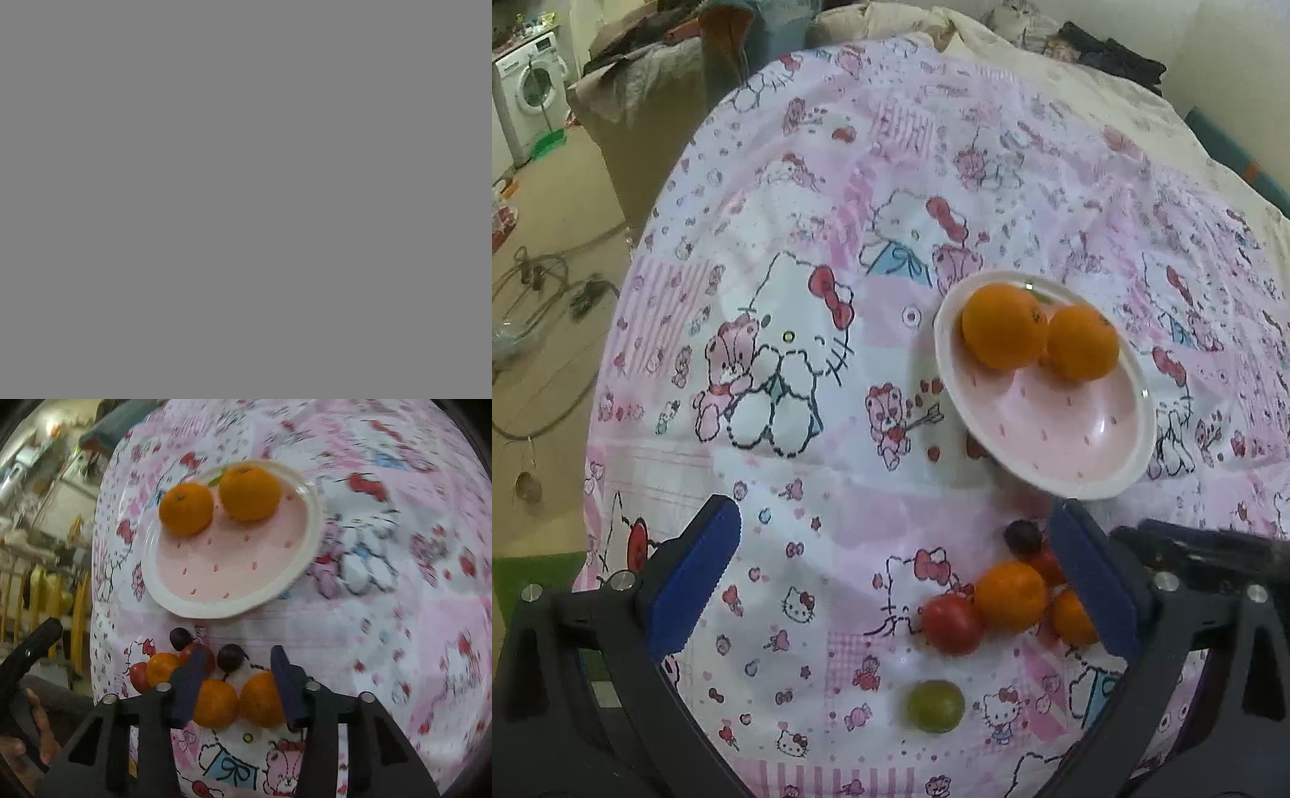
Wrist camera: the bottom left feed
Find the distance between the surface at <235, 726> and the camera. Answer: 140 mm
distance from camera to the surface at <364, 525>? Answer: 127 mm
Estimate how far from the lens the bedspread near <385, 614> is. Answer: 110 mm
